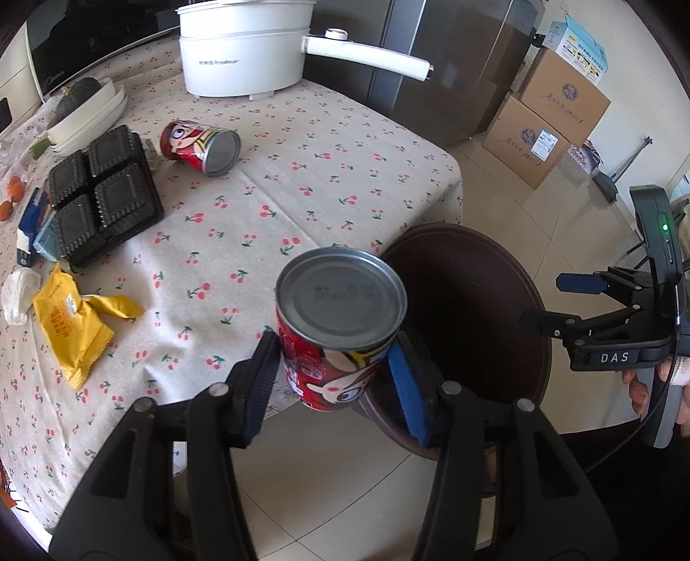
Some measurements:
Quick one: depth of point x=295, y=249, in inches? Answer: About 8 inches.
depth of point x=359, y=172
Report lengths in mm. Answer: About 265 millimeters.
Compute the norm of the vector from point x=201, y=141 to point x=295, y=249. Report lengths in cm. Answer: About 13 centimeters.
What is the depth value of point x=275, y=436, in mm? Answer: About 397 millimeters.
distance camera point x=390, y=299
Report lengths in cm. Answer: About 11 centimeters.
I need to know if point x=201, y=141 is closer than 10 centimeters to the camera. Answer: No.
